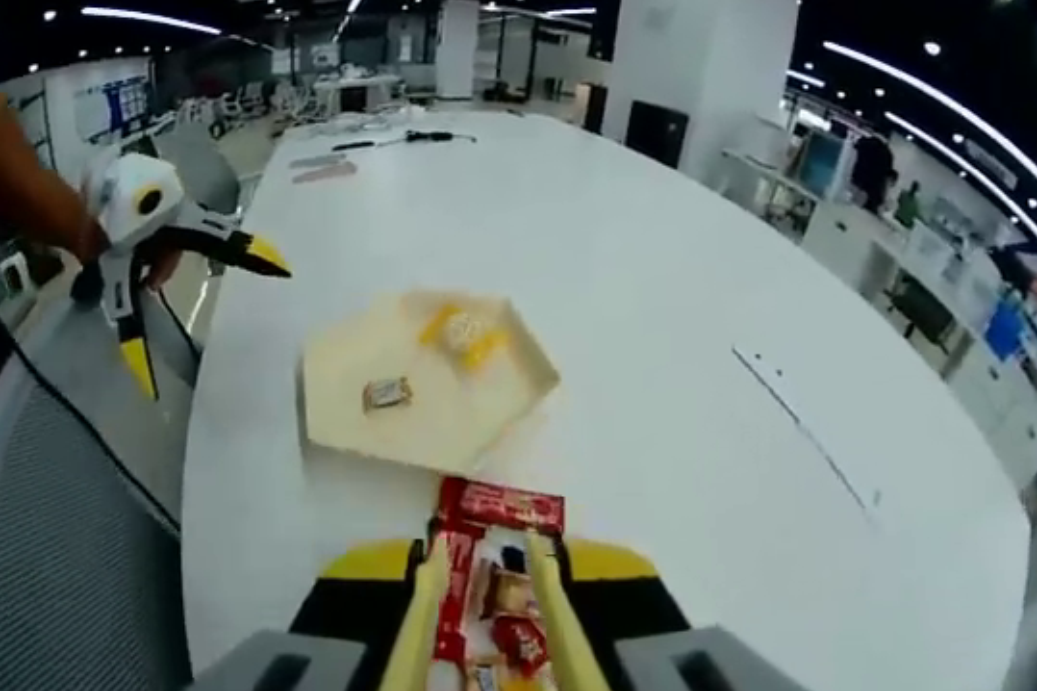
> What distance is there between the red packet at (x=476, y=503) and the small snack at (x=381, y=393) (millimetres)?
Approx. 122 millimetres.
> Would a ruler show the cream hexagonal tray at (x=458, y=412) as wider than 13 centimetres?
Yep.
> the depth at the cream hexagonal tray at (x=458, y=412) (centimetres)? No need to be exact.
Approx. 32 centimetres.
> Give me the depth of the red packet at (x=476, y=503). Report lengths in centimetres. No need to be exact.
Approx. 26 centimetres.
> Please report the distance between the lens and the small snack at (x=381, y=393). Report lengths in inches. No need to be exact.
Approx. 13 inches.
